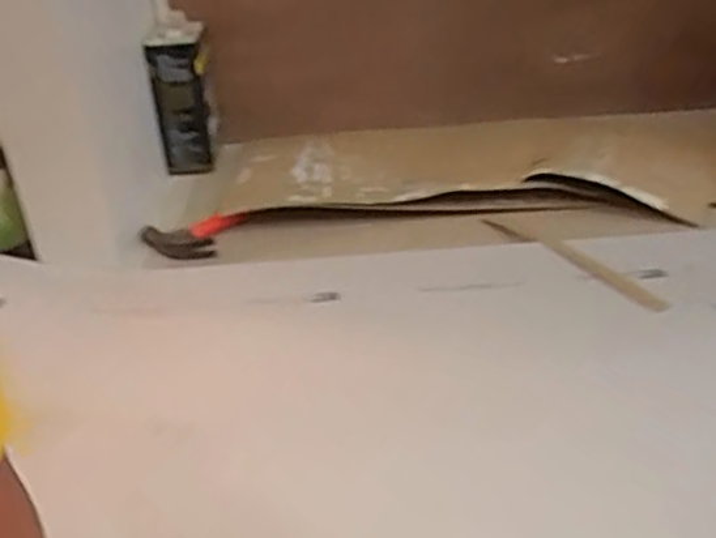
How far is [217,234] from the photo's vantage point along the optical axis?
110.5 cm

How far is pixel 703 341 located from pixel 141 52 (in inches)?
38.65

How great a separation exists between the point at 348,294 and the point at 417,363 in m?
0.144

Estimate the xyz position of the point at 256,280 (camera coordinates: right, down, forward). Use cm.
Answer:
(-14.1, 1.5, 104.3)

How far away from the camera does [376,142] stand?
1.395m

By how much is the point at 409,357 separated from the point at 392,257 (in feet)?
0.587

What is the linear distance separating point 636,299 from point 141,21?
0.933 metres

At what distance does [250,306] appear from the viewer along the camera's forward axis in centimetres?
99.8

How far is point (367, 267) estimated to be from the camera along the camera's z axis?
106.7 centimetres

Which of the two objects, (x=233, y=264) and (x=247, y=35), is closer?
(x=233, y=264)

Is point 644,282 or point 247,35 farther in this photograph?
point 247,35

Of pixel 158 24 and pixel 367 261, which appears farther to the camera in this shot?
pixel 158 24

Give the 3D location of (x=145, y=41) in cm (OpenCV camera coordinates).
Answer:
(-37.2, -39.9, 130.9)

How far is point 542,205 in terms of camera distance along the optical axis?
45.88 inches

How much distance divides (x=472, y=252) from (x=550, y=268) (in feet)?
0.355

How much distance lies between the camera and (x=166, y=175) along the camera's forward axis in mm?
1349

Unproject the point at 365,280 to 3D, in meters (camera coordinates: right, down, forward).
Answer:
(0.010, 0.016, 1.049)

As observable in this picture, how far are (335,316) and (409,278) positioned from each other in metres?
0.127

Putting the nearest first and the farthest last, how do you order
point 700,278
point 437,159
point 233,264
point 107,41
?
1. point 700,278
2. point 233,264
3. point 107,41
4. point 437,159

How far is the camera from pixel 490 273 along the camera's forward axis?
1.002m

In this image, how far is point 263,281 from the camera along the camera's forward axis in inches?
40.92

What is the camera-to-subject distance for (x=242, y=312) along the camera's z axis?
98.8 cm

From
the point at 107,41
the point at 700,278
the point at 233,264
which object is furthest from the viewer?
the point at 107,41
